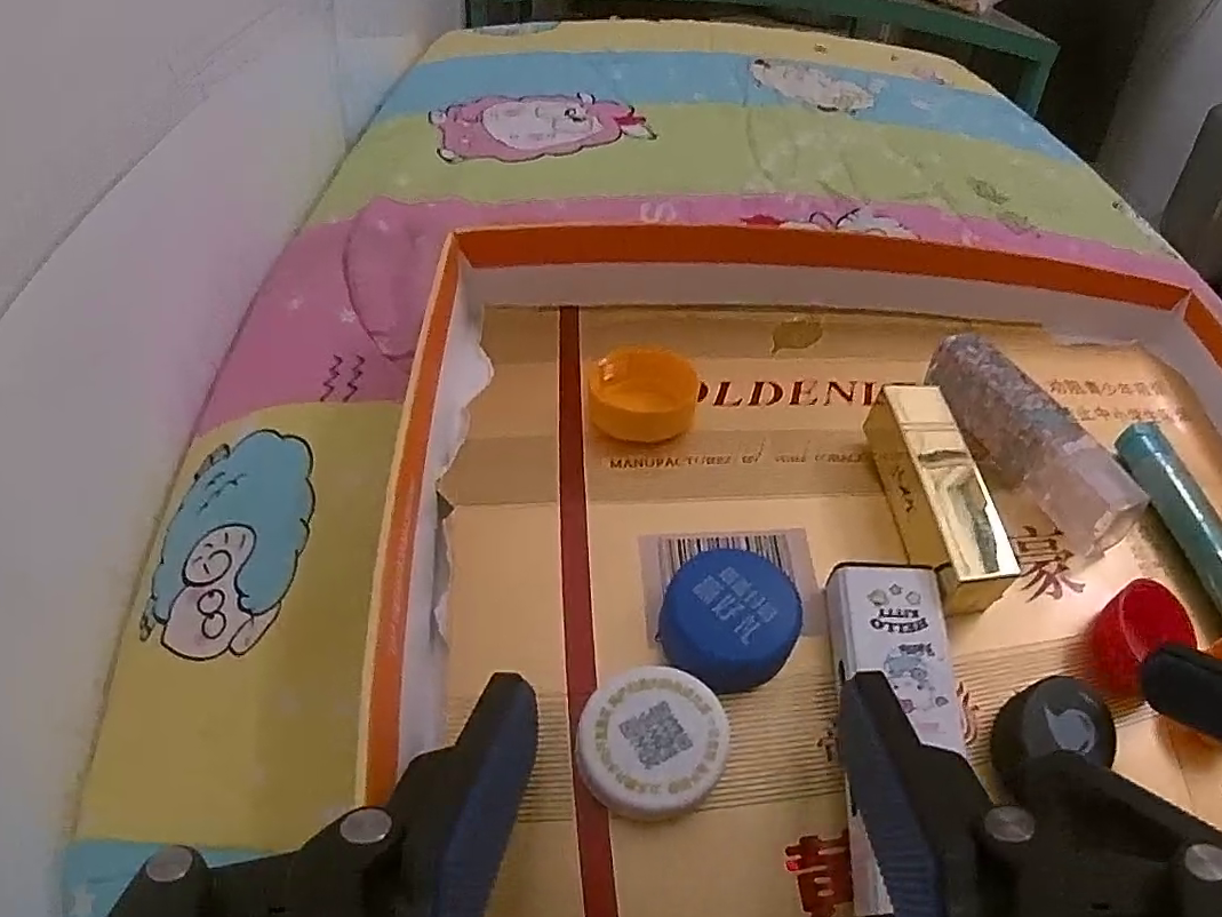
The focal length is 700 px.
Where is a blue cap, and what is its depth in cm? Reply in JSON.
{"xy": [729, 623], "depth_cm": 14.0}
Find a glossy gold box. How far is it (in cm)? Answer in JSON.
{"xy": [951, 525], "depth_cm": 15.6}
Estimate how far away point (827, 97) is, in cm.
40.8
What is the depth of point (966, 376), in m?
0.199
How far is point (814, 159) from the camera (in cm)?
33.2
